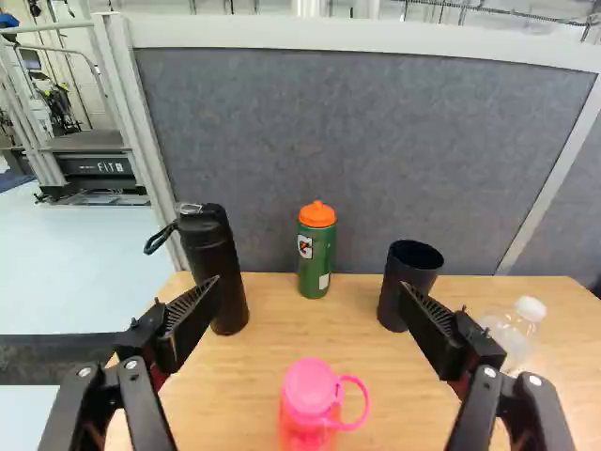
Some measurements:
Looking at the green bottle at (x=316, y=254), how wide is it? The physical width of the green bottle at (x=316, y=254) comes out to 7.3 centimetres.
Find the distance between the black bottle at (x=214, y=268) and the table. The real-world distance between the black bottle at (x=214, y=268) and the table is approximately 19.2 centimetres.
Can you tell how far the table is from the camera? The distance between the camera and the table comes out to 36.8 centimetres.
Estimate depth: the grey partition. From where the picture was taken, the grey partition is about 45.3 centimetres away.
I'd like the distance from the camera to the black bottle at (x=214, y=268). In this image, the depth of the black bottle at (x=214, y=268) is roughly 34.2 centimetres.
